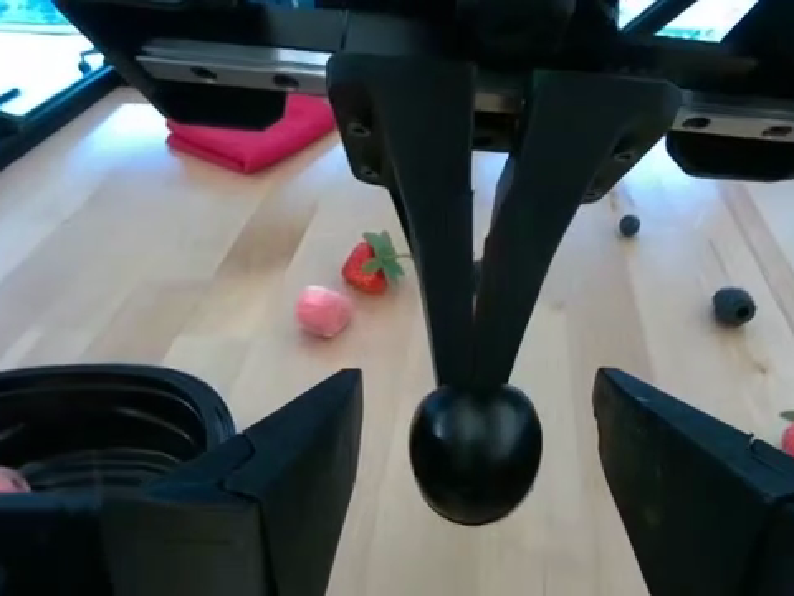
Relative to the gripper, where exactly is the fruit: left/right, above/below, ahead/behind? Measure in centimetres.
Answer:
0.2 cm to the left, then 0.4 cm down, then 1.3 cm back
